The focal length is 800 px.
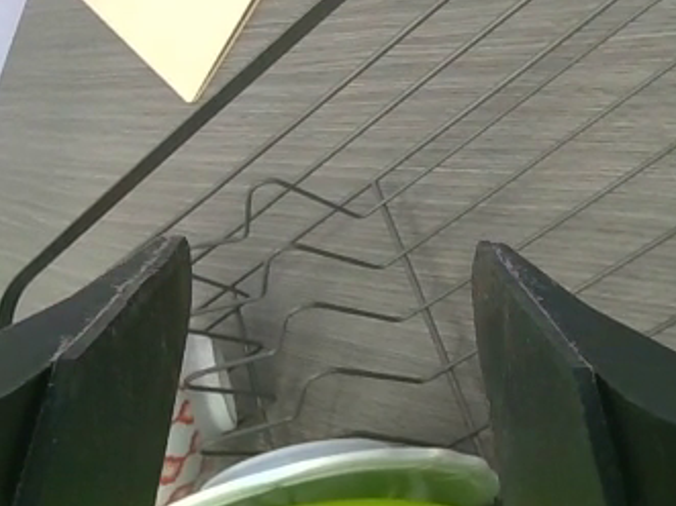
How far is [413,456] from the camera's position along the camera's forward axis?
266 millimetres

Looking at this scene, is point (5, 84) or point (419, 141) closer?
point (419, 141)

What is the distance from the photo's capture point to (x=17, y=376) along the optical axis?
0.275 feet

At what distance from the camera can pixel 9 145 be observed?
0.72 m

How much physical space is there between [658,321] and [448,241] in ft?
0.36

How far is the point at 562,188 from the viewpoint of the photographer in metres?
0.36

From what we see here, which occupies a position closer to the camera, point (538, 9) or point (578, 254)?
point (578, 254)

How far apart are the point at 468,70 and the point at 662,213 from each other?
13.0 cm

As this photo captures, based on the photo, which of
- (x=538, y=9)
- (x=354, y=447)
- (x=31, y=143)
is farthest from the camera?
(x=31, y=143)

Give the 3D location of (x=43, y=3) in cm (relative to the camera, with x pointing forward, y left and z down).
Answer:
(74.5, 28.3, -24.0)

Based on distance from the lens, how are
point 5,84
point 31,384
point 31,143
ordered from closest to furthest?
point 31,384, point 31,143, point 5,84

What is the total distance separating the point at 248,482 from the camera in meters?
0.25

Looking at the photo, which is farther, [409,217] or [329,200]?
[329,200]

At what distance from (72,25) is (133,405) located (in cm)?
65.8

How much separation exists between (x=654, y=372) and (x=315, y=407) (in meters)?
0.35

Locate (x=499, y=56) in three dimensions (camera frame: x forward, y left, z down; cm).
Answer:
(40.0, -8.2, -10.1)

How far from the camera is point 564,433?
0.09 m

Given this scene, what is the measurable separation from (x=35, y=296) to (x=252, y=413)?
0.848 ft

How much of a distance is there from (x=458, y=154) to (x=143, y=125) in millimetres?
278

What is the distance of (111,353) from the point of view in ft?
0.34

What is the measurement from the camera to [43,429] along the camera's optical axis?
82mm

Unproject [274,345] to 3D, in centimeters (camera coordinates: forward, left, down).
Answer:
(45.3, 3.5, 5.1)

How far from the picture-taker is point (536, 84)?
0.38 metres
